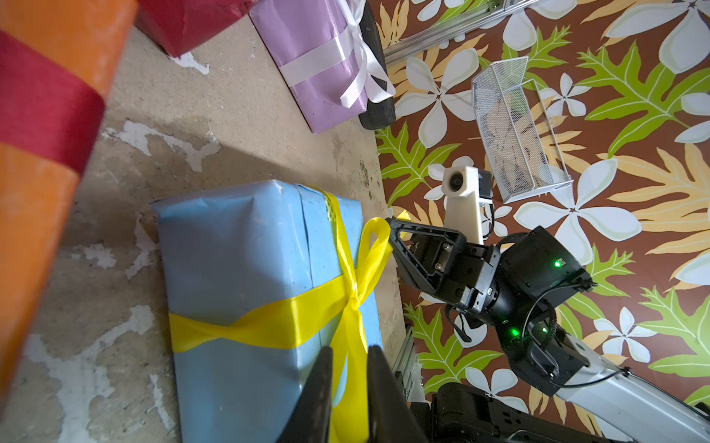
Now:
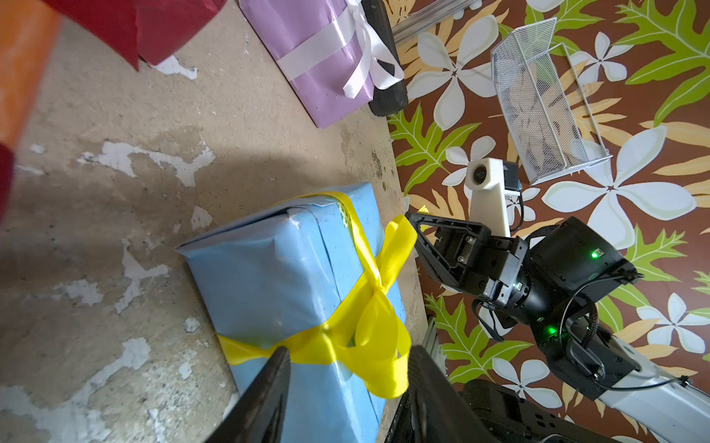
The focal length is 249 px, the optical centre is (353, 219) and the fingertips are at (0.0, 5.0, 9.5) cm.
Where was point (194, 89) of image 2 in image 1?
[205, 84]
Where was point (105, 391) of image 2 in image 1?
[112, 351]
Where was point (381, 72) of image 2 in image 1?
[375, 87]
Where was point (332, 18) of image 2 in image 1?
[334, 34]
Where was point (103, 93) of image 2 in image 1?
[128, 77]
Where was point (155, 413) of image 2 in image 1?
[155, 379]
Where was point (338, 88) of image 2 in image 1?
[335, 98]
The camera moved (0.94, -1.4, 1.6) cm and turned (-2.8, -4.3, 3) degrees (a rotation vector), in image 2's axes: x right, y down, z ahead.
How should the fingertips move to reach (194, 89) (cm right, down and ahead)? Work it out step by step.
In image 1: (205, 84)
Lens distortion: small
Corrected for the turn = (205, 84) rotated by (2.8, 4.3, -3) degrees = (219, 81)
Parallax in x = 219 − 194 = 25 px
Pixels from centre = 219 − 353 = -134 px
Depth = (focal length × move right − pixels from centre × move ahead) / parallax = (249 × 0.94 − (-134) × 1.6) / 25 = (234.06 − (-214.4)) / 25 = 448.46 / 25 = 17.9 cm
Right of the camera ≈ -11.5 cm
Down from the camera ≈ -8.8 cm
Offset = (right, down, depth) − fingertips = (-11.5, -8.8, 17.9) − (0.0, 5.0, 9.5) = (-11.5, -13.8, 8.4) cm
Would closing now pinch that exact spot? no
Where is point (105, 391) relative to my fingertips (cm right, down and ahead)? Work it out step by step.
In image 1: (112, 351)
Lens distortion: small
Corrected for the turn = (112, 351) rotated by (2.8, 4.3, -3) degrees = (157, 339)
Parallax in x = 157 − 105 = 52 px
Pixels from centre = 157 − 353 = -196 px
Depth = (focal length × move right − pixels from centre × move ahead) / parallax = (249 × 0.94 − (-196) × 1.6) / 52 = (234.06 − (-313.6)) / 52 = 547.66 / 52 = 10.5 cm
Right of the camera ≈ -10.5 cm
Down from the camera ≈ 6.9 cm
Offset = (right, down, depth) − fingertips = (-10.5, 6.9, 10.5) − (0.0, 5.0, 9.5) = (-10.5, 1.9, 1.0) cm
Would closing now pinch that exact spot? no
